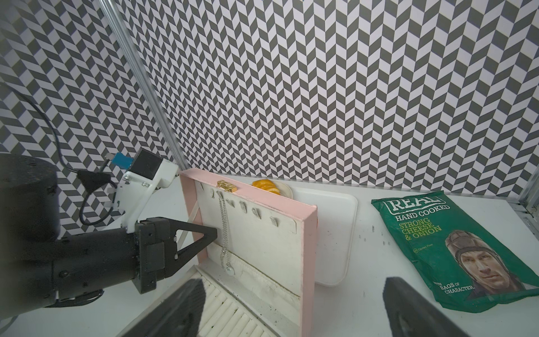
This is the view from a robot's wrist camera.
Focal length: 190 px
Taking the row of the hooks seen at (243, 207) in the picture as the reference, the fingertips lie below it.
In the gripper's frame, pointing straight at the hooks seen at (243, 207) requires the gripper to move down.
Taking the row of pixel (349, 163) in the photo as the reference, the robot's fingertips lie below it.
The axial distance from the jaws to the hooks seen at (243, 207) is 13.9 centimetres.
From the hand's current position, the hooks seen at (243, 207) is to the left.
